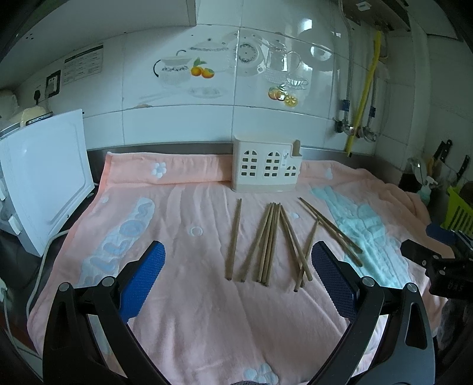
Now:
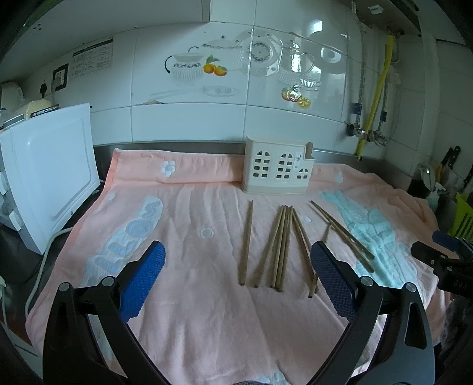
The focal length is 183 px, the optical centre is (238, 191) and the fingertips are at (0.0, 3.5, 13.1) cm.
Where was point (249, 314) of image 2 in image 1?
[236, 307]
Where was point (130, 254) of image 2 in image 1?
[123, 253]
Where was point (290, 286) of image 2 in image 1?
[276, 280]
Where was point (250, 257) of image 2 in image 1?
[237, 253]
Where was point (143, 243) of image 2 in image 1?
[136, 243]
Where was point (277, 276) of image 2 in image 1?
[263, 271]
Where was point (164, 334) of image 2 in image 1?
[155, 328]
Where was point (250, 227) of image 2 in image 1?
[238, 225]
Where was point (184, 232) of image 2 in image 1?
[175, 231]
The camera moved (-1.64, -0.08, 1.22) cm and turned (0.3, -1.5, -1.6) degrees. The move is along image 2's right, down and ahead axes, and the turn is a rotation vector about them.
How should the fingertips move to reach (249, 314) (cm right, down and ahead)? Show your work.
Match in image 1: (236, 307)
Lens distortion: too large to triangulate
Depth by eye ≈ 19.6 cm
Right of the camera ≈ 1.5 cm
Down from the camera ≈ 15.8 cm
From the fingertips = (right, down, depth) − fingertips = (1.5, 15.8, 19.6) − (0.0, 3.5, 13.1) = (1.5, 12.3, 6.5) cm
Between the fingers? no
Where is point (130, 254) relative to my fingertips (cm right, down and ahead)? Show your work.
Match in image 1: (123, 253)
Lens distortion: too large to triangulate
Depth by eye ≈ 25.7 cm
Right of the camera ≈ -18.3 cm
Down from the camera ≈ 10.7 cm
From the fingertips = (right, down, depth) − fingertips = (-18.3, 10.7, 25.7) − (0.0, 3.5, 13.1) = (-18.3, 7.2, 12.6) cm
Between the fingers? no
